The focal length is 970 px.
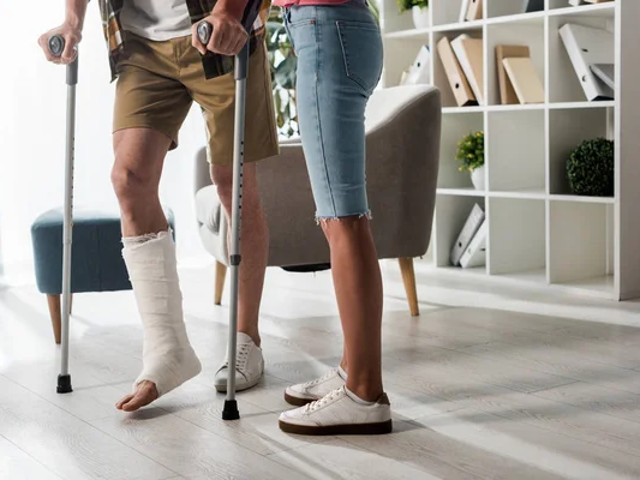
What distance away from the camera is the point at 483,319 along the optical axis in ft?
9.66

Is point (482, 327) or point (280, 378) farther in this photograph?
point (482, 327)

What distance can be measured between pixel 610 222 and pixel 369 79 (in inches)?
86.2

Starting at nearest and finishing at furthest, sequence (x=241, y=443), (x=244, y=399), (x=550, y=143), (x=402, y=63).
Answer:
(x=241, y=443) < (x=244, y=399) < (x=550, y=143) < (x=402, y=63)

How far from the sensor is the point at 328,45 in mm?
1725

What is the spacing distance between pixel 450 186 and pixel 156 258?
2.22m

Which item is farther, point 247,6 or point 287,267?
point 287,267

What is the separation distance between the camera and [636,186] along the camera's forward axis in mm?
3223

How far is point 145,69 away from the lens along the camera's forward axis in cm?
208

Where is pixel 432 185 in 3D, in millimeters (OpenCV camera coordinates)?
(359, -174, 3074)

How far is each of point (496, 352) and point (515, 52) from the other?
1598mm

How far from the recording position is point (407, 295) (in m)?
3.06

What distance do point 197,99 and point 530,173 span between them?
2015 mm

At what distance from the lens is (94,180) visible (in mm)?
4355

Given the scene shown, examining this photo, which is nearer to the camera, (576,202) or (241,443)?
(241,443)

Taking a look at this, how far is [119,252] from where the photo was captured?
2.88m

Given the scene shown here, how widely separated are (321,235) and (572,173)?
974 mm

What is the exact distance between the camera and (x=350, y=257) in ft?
5.84

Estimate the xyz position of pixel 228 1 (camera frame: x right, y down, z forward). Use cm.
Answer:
(-17, -45, 181)

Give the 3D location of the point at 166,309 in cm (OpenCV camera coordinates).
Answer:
(-32, 14, 202)

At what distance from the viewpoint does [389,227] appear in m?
3.00

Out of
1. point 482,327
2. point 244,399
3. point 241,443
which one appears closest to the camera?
point 241,443

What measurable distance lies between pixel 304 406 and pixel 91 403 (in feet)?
1.67
